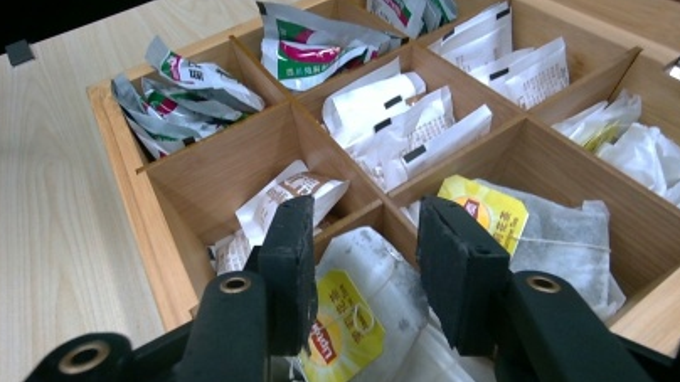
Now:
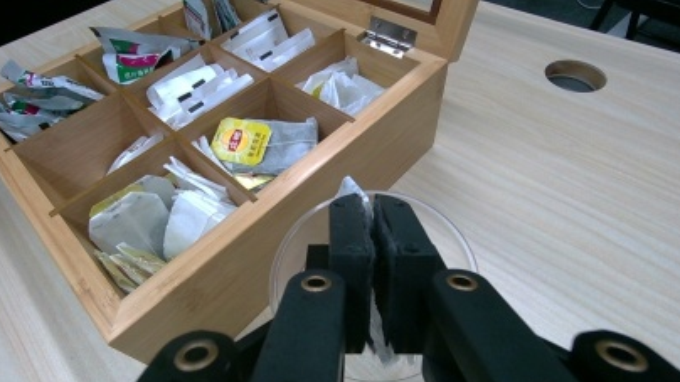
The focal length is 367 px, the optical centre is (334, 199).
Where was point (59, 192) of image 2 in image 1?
[187, 224]
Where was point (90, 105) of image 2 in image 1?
[249, 116]
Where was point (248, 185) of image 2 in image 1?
hidden
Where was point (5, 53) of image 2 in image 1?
[141, 15]
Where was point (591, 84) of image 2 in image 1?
out of view
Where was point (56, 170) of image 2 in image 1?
[189, 197]
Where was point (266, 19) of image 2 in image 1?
[494, 15]
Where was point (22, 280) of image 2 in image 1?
[126, 321]
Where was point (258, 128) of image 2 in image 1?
[505, 204]
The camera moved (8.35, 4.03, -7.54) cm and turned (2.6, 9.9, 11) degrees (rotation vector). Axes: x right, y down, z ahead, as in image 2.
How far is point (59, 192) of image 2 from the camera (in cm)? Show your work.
In image 1: (187, 224)
Lens distortion: small
Corrected for the turn = (187, 224) rotated by (-2.6, -9.9, -11) degrees = (116, 281)
Shift in y = 281 - 192 = 89 px
Pixels from centre = 281 - 199 = 82 px
Depth = (focal length * move down - pixels from centre * move ahead) / shift = (367 * 4.03 - 82 * (-7.54)) / 89 = (1479.01 - (-618.28)) / 89 = 2097.29 / 89 = 23.6 cm
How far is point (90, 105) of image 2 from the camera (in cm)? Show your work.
In image 1: (249, 116)
Lens distortion: small
Corrected for the turn = (249, 116) rotated by (-2.6, -9.9, -11) degrees = (166, 154)
Shift in x = 166 - 90 = 76 px
Pixels from centre = 166 - 334 = -168 px
Depth = (focal length * move right - pixels from centre * move ahead) / shift = (367 * 8.35 - (-168) * (-7.54)) / 76 = (3064.45 - 1266.72) / 76 = 1797.73 / 76 = 23.7 cm
